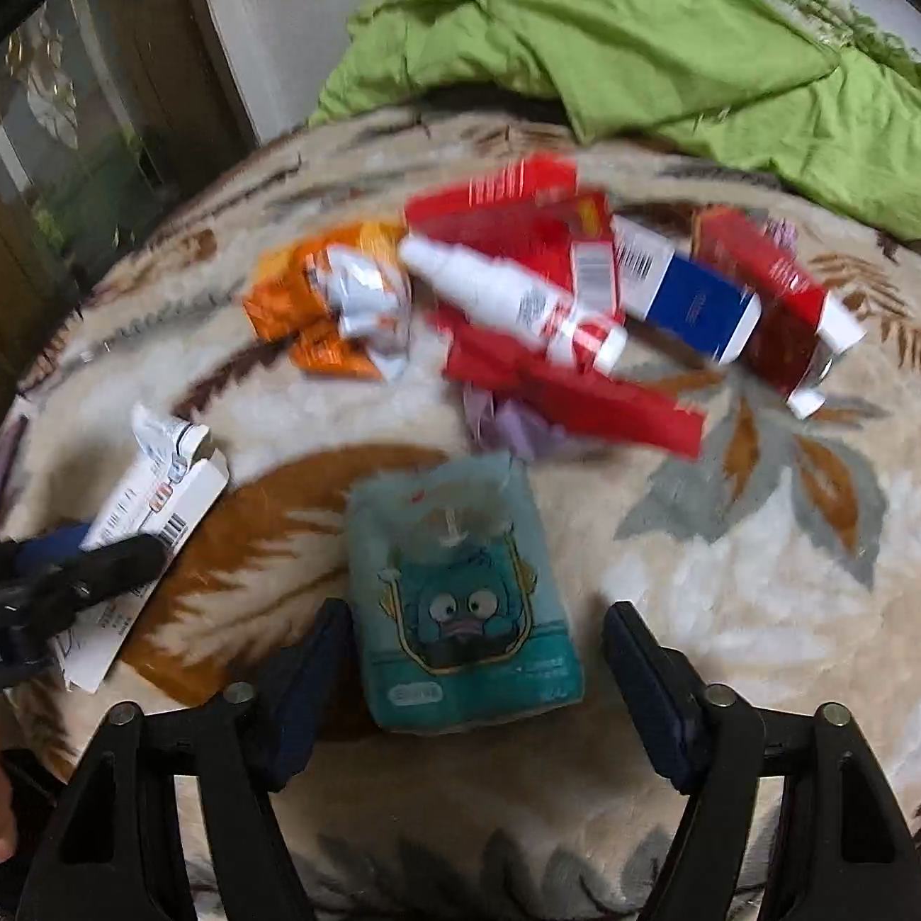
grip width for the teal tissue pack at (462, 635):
5.3 centimeters
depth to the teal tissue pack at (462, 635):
10.5 centimeters
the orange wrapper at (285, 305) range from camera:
16.2 centimeters
